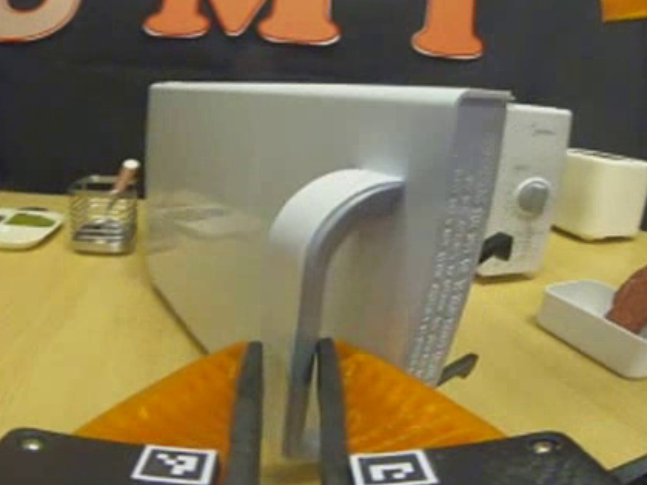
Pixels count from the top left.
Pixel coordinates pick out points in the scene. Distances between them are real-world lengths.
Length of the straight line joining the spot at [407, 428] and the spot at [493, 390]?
roughly 25.4 cm

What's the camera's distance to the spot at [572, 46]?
100.9 cm from the camera.

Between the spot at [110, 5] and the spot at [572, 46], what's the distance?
Just about 106.5 cm.

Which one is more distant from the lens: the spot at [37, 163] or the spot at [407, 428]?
Looks like the spot at [37, 163].

